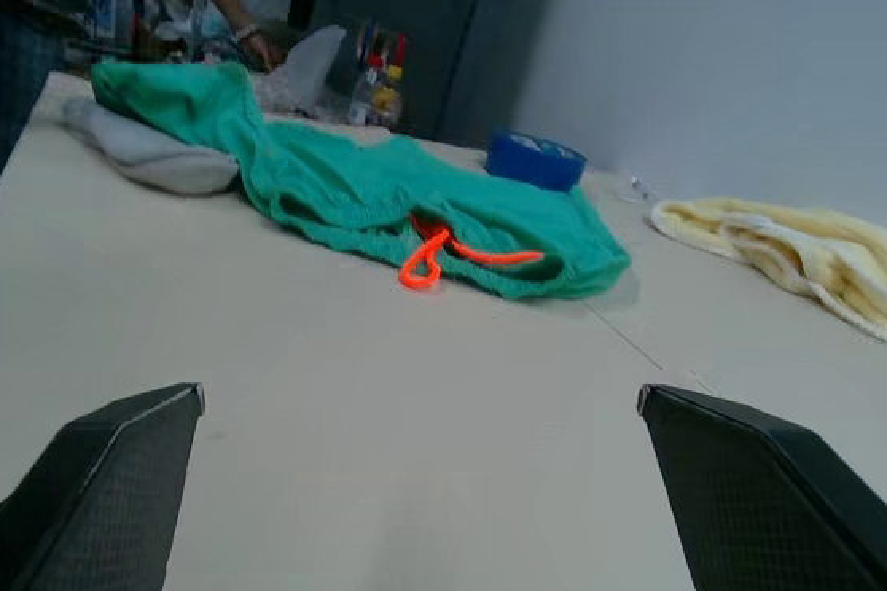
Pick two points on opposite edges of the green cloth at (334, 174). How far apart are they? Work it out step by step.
True size ≈ 44.7 cm
Edge pixels: (94, 87), (617, 276)
Apparent size = √((617 - 94)² + (276 - 87)²) = 556 px
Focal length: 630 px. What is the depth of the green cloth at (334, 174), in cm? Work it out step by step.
Distance = focal length × true size / apparent size = 630 × 44.7 / 556 = 50.6 cm
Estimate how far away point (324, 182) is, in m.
0.512
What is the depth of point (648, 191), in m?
0.907
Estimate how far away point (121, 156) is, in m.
0.467
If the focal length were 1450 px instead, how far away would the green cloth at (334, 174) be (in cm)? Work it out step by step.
Distance = focal length × true size / apparent size = 1450 × 44.7 / 556 = 116.6 cm
